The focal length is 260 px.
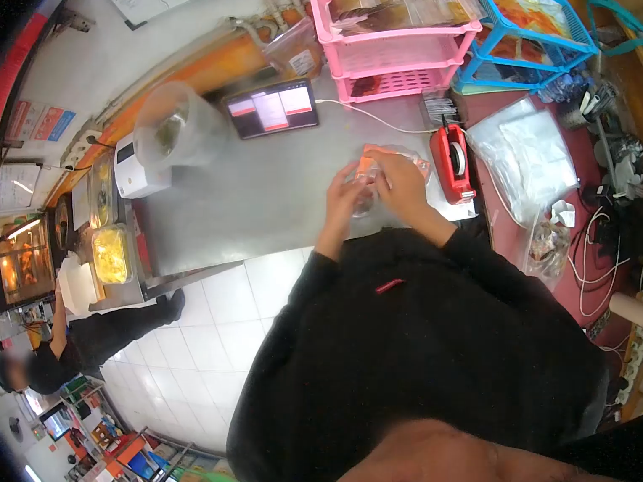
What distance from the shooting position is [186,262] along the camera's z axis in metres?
0.850

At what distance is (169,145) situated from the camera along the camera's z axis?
2.220 ft

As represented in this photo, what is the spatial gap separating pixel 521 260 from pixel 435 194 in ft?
1.051

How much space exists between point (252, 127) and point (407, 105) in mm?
443

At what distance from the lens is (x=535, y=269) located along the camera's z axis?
0.511m

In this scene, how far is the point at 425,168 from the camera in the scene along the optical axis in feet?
1.925

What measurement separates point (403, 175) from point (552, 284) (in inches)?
22.74

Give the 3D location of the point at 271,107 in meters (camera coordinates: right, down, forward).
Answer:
(-0.149, -0.373, 0.647)

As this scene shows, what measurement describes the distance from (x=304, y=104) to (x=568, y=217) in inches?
32.10

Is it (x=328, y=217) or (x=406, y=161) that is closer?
(x=406, y=161)

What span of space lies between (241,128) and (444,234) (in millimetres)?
629

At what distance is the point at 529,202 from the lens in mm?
538

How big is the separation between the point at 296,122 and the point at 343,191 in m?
0.349

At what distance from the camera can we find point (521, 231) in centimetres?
55.8

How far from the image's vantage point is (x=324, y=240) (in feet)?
1.487

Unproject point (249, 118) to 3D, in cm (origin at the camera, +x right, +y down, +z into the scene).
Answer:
(-21.8, -35.3, 67.0)

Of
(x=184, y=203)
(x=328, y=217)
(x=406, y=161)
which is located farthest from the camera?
(x=184, y=203)

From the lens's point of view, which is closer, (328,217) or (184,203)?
(328,217)

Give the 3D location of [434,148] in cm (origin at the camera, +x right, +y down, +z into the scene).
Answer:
(29.4, -25.1, 61.1)

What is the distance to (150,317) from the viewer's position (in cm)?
196.5

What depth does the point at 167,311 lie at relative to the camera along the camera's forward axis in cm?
188.2

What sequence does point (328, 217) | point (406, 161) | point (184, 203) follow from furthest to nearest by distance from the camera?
point (184, 203)
point (328, 217)
point (406, 161)
